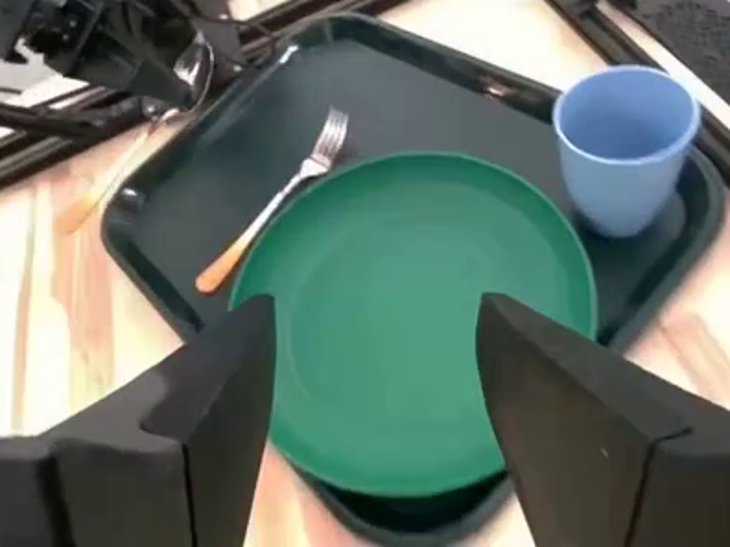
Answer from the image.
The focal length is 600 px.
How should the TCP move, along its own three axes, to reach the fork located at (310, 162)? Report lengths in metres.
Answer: It's 0.020 metres left, 0.089 metres down and 0.441 metres forward in the gripper's frame.
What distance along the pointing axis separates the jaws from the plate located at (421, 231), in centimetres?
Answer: Still 34.1 centimetres.
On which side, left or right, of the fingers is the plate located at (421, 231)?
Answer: Right.
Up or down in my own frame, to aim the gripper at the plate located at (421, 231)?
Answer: The gripper should go down.
